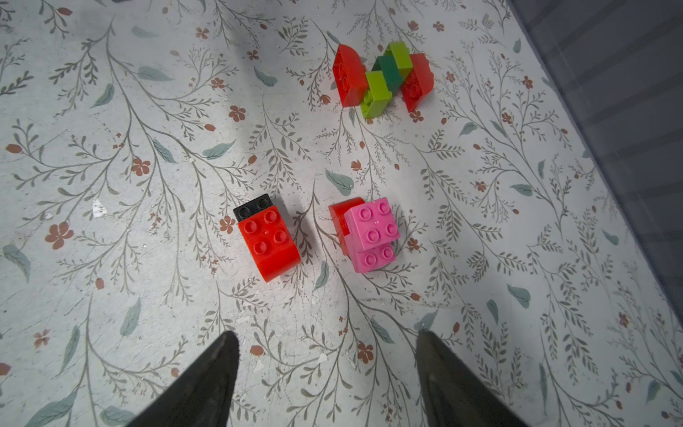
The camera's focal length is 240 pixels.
Depth check: is pixel (284, 360) in front of pixel (321, 168) from the camera's point of view? True or false? -> True.
Is pixel (560, 322) nearer to the camera than pixel (120, 161), or the other way round? -> Pixel (120, 161).
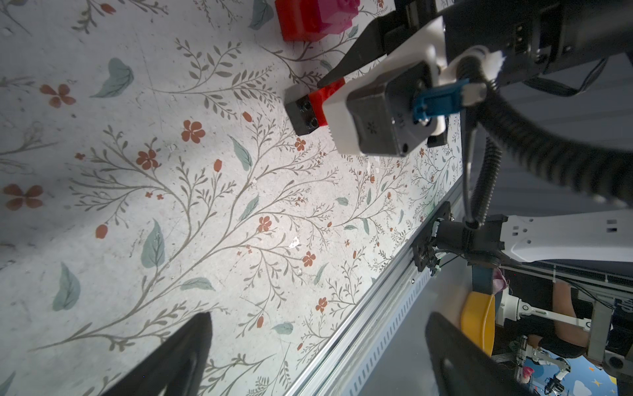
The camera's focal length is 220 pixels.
Depth check: is pixel (115, 250) in front of pixel (323, 328) from the camera's point of view? True or false? -> True.
Is pixel (455, 218) nearer to the camera than pixel (193, 115), or the other way round? -> Pixel (193, 115).
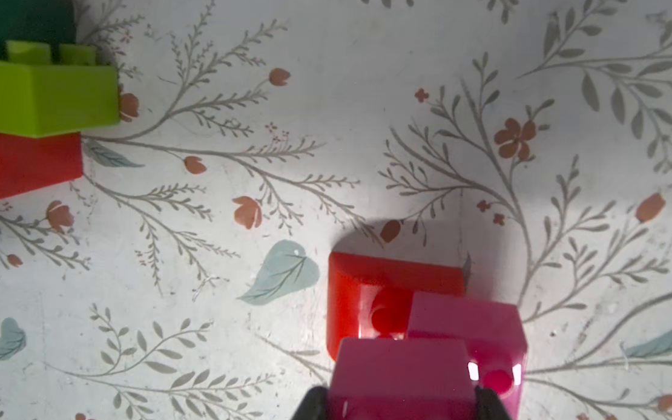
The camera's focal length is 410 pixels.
Depth check: is pixel (464, 57) in front of pixel (353, 373) from the camera's point of view? True or false? -> False.
Is pixel (639, 285) nearer to the camera than pixel (49, 210), or the other way round? -> Pixel (639, 285).
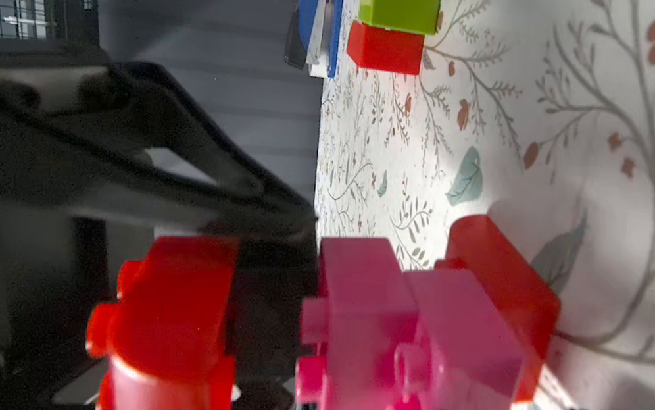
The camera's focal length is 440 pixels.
Depth check: is pixel (642, 208) in front of pixel (509, 230) from the camera's point of view? True or false? -> True.
Is pixel (583, 181) nearer to the camera than pixel (294, 364), or the other way round? -> Pixel (583, 181).
